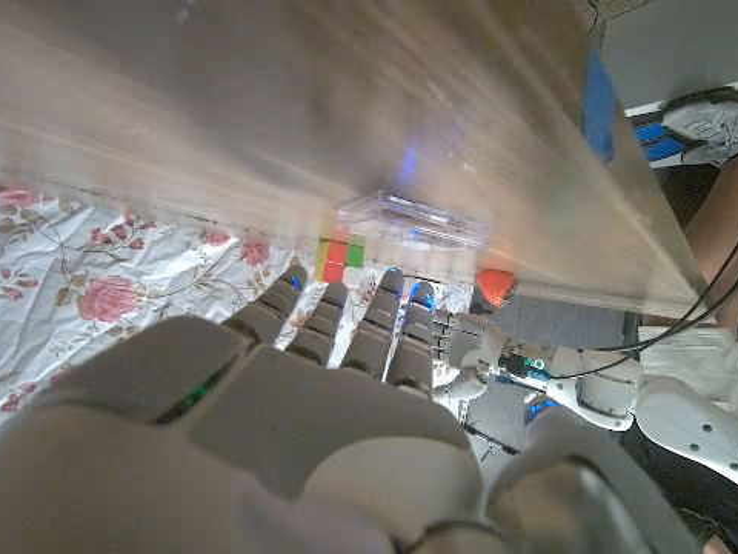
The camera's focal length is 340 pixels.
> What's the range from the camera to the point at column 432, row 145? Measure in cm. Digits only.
10.3
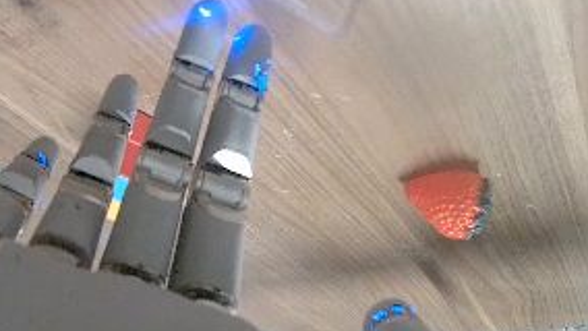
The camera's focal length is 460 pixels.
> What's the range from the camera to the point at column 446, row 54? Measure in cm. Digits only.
27.0
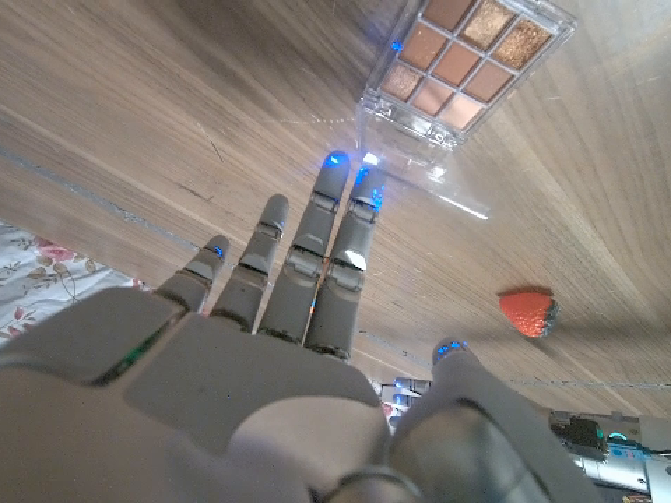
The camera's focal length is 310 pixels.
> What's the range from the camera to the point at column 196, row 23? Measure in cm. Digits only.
17.1
